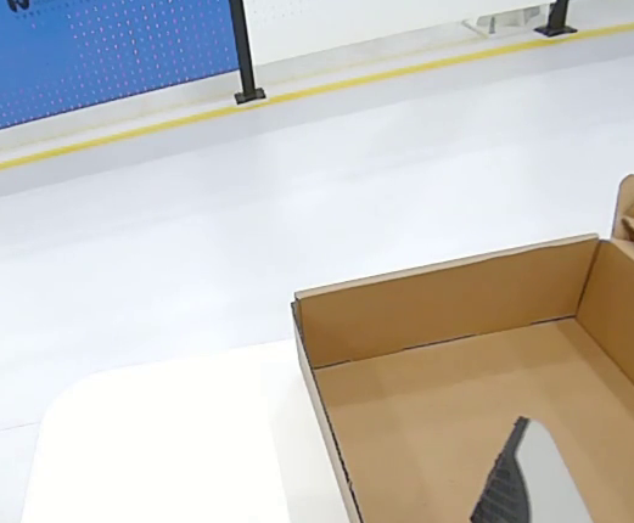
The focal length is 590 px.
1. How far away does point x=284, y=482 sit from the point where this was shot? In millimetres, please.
348 mm
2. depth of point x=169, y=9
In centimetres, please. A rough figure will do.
252 cm
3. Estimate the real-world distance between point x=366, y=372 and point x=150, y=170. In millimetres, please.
2019 mm
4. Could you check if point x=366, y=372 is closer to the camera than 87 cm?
yes
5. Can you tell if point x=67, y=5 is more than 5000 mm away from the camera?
no
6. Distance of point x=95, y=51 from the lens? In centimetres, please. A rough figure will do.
253 cm
